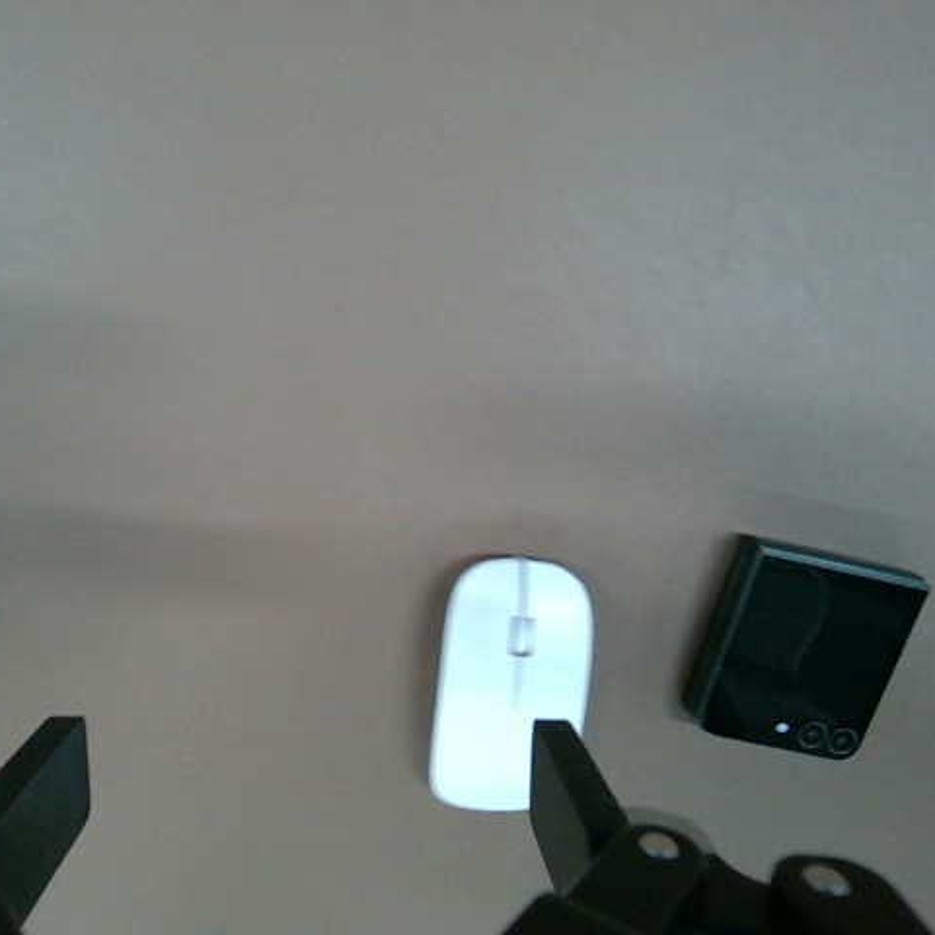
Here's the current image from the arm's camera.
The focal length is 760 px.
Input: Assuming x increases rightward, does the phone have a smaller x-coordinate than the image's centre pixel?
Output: No.
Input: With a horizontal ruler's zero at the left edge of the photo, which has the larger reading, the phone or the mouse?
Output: The phone.
